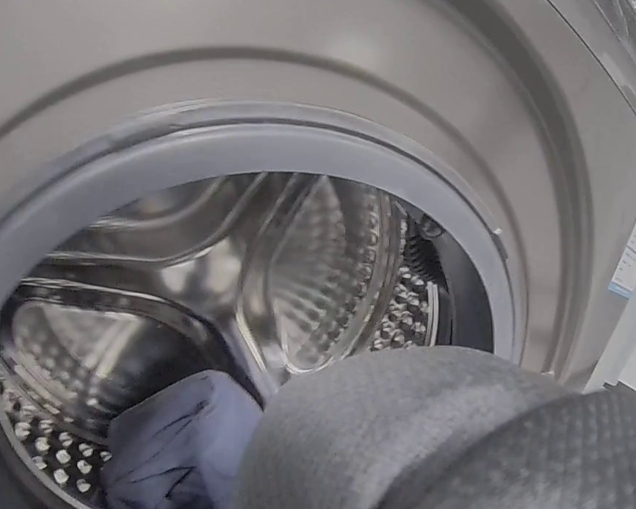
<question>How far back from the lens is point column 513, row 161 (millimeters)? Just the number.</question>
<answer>175</answer>
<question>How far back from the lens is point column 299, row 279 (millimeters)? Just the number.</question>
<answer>492</answer>
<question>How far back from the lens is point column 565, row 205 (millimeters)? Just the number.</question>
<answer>196</answer>
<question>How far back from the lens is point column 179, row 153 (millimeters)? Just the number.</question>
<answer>116</answer>
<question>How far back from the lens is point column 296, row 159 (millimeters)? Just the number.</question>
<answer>131</answer>
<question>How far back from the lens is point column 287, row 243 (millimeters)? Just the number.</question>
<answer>466</answer>
